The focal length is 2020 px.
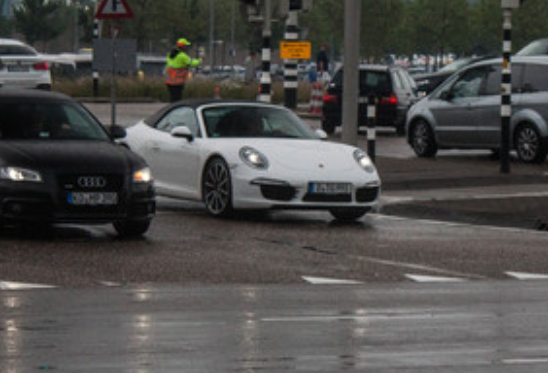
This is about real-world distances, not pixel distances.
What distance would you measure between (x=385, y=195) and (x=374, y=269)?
10.4 metres

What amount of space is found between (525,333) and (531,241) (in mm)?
8040

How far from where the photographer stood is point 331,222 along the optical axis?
24.0m

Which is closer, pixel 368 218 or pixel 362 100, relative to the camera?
pixel 368 218

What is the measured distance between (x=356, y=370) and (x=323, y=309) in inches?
130

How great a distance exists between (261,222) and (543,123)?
13.6 m

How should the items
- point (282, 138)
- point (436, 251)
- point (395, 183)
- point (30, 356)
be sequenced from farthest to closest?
point (395, 183) → point (282, 138) → point (436, 251) → point (30, 356)

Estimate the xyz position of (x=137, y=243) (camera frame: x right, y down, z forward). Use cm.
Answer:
(-138, 58, 2054)

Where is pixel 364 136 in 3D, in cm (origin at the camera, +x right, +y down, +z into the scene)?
(210, -115, 4699)

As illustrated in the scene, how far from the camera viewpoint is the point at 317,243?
68.7ft

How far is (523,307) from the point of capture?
15149 millimetres

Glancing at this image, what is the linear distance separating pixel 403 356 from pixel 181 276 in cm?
542

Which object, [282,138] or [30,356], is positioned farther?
[282,138]

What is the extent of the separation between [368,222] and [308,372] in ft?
41.9

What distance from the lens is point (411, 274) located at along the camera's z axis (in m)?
18.0

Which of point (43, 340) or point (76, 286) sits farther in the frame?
point (76, 286)

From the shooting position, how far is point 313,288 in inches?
656

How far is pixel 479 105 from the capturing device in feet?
121

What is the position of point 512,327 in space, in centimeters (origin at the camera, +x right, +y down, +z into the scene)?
(164, 97, 1387)

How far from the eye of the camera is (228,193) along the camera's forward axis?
23631 millimetres

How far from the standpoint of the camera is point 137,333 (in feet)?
43.7

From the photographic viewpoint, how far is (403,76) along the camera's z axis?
47.7m

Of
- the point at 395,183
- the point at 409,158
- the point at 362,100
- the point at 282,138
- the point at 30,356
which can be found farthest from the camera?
the point at 362,100
